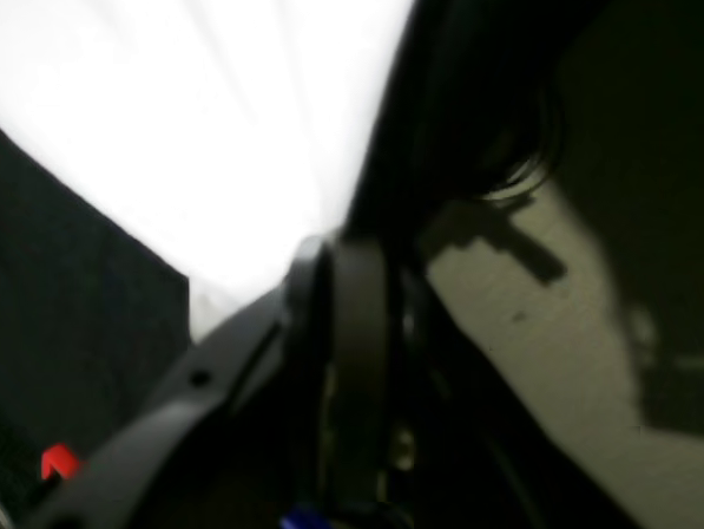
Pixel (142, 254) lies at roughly 18.7cm from the camera.
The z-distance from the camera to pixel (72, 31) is 16.4cm.
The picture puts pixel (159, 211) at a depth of 17.5cm.
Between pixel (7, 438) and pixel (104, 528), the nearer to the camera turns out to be pixel (104, 528).
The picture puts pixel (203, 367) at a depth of 8.7cm.
